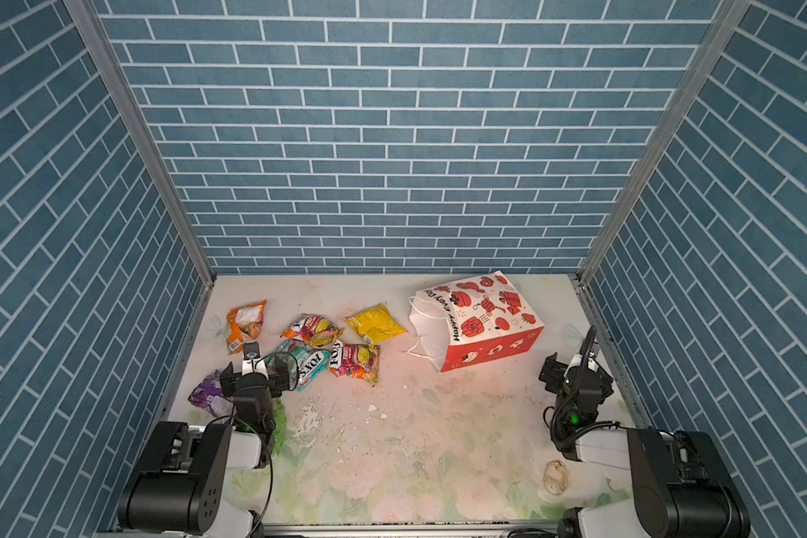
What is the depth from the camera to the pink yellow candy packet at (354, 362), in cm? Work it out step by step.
Real size ≈ 12.7 cm
Opposite edges: (329, 359), (378, 364)
Apparent size = √((378 − 329)² + (364 − 359)²) = 49 px
Focal length ≈ 390 px
Depth = focal length × real size / apparent size = 390 × 12.7 / 49 = 101.1 cm
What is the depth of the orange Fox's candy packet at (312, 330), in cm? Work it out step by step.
Real size ≈ 13.3 cm
Opposite edges: (289, 322), (336, 337)
Apparent size = √((336 − 289)² + (337 − 322)²) = 49 px
Depth = focal length × real size / apparent size = 390 × 13.3 / 49 = 105.9 cm
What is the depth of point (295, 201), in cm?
108.7
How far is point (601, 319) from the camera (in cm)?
120.4
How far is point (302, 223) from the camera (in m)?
1.140
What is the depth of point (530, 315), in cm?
101.1
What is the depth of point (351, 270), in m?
1.286
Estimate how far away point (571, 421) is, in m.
0.734
